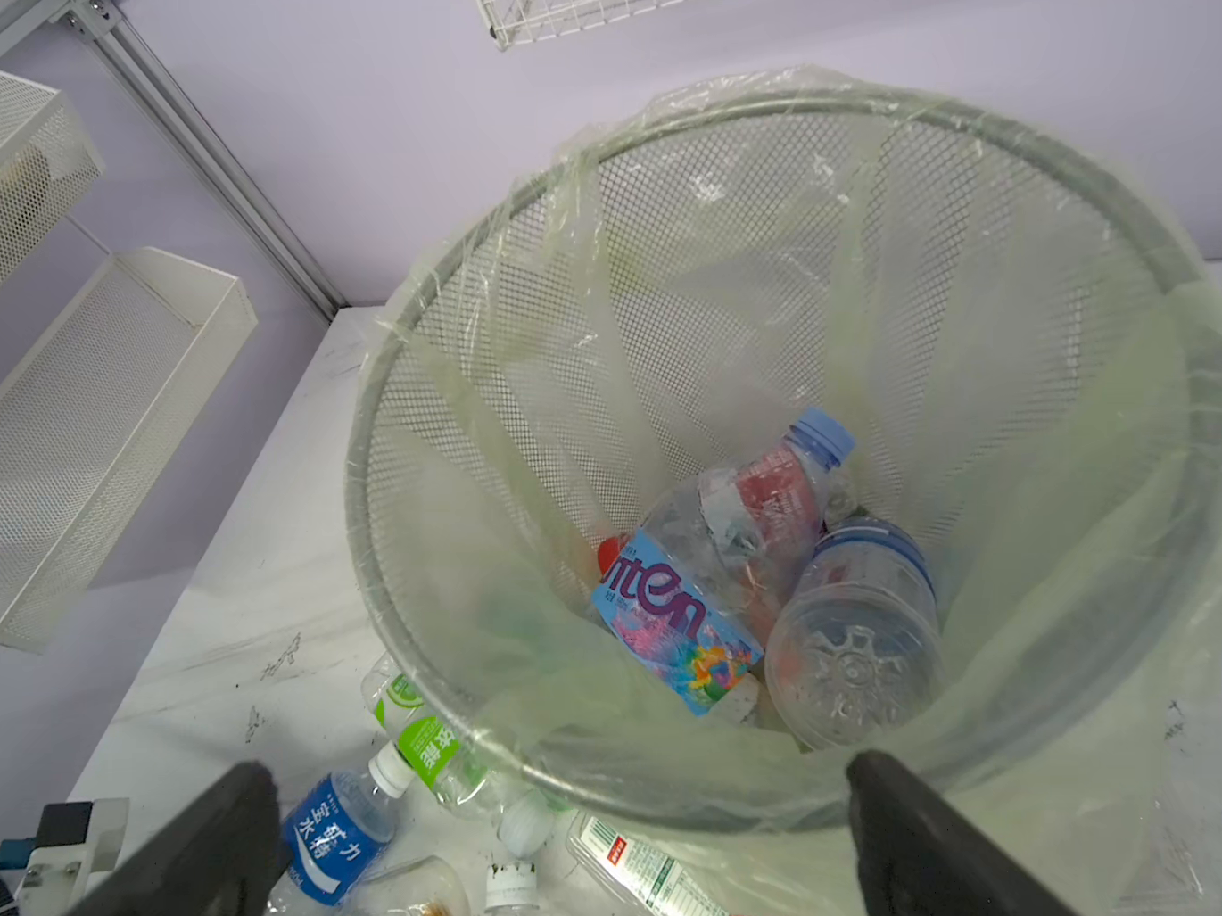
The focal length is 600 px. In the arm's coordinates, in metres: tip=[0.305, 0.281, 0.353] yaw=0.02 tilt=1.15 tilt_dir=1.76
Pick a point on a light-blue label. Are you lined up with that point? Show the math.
Light-blue label: pixel (681, 636)
Going straight down, the gripper lands at: (634, 828)
Error right in the picture ≈ -0.010 m (measured parallel to the ground, though from here the point appears right of the landing spot)
Error up in the picture ≈ 0.097 m
Picture right, in the arm's axes = (cos(yaw), sin(yaw)) = (cos(0.02), sin(0.02)) = (1.000, 0.020)
Picture up, in the arm's axes = (-sin(yaw), cos(yaw)) = (-0.020, 1.000)
Move = error right · picture right + error up · picture up = -0.010 · (1.000, 0.020) + 0.097 · (-0.020, 1.000) = (-0.012, 0.097) m
New position = tip + move = (0.305, 0.281) + (-0.012, 0.097) = (0.293, 0.378) m
Distance to move = √((-0.012)² + 0.097²) = 0.098 m
Lined up (within 0.02 m)? 0.098 ≥ 0.02, so no
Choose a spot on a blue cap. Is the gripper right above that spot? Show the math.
Blue cap: pixel (817, 428)
Going straight down, the gripper lands at: (634, 828)
Error right in the picture ≈ 0.081 m
Error up in the picture ≈ 0.184 m
Picture right, in the arm's axes = (cos(yaw), sin(yaw)) = (cos(0.02), sin(0.02)) = (1.000, 0.020)
Picture up, in the arm's axes = (-sin(yaw), cos(yaw)) = (-0.020, 1.000)
Move = error right · picture right + error up · picture up = 0.081 · (1.000, 0.020) + 0.184 · (-0.020, 1.000) = (0.077, 0.186) m
New position = tip + move = (0.305, 0.281) + (0.077, 0.186) = (0.382, 0.467) m
Distance to move = √(0.077² + 0.186²) = 0.201 m
Lined up (within 0.02 m)? 0.201 ≥ 0.02, so no
